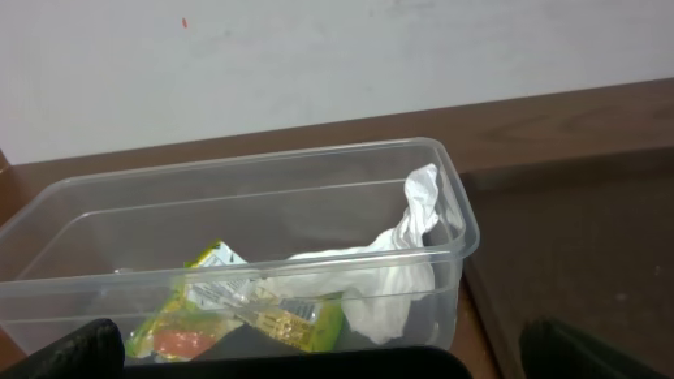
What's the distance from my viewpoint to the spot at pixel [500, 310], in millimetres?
The depth is 293 millimetres.
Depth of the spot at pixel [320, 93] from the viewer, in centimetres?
It's roughly 59.3 centimetres from the lens.
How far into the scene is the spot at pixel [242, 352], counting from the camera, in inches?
It's roughly 11.1 inches from the lens.
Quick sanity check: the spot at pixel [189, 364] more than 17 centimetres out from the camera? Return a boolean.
True
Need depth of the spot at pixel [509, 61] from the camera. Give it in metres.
It's roughly 0.572 metres from the lens.
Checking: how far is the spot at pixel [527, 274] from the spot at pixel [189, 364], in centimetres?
It comes to 24.2 centimetres.
